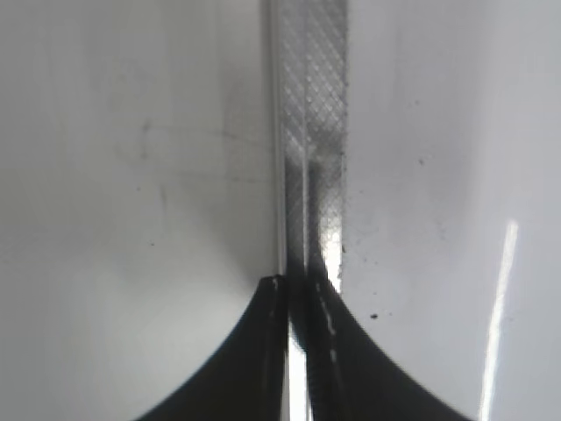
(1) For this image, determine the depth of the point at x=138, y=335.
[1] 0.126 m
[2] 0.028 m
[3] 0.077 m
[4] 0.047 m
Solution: 1
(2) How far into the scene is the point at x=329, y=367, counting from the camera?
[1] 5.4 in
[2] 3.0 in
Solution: 2
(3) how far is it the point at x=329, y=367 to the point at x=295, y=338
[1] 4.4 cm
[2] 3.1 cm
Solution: 2
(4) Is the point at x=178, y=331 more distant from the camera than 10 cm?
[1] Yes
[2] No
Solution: 1
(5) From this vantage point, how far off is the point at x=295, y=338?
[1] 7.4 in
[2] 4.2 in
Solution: 2
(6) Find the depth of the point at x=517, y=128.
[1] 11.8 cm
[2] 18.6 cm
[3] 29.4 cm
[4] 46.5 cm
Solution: 1
